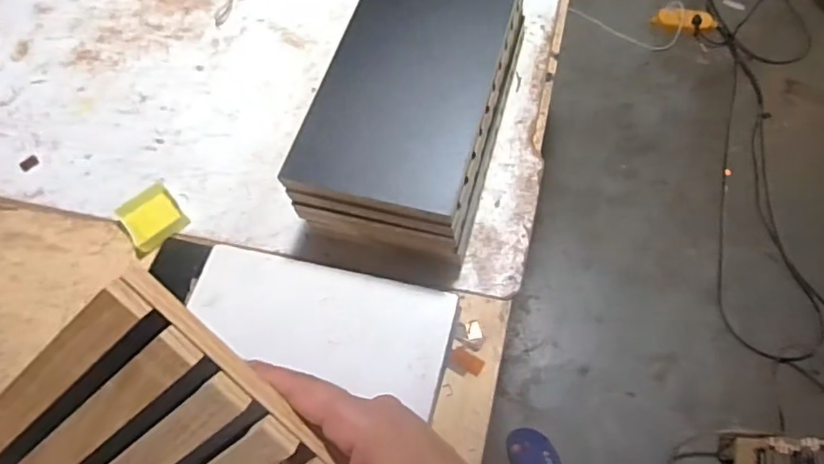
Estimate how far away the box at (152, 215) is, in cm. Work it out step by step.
Edges: (127, 235), (177, 201)
Physical span ≈ 7.6 cm
Apparent span = √((177 − 127)² + (235 − 201)²) = 60 px
Focal length ≈ 540 px
Depth = focal length × physical span / apparent span = 540 × 7.6 / 60 = 68.4 cm
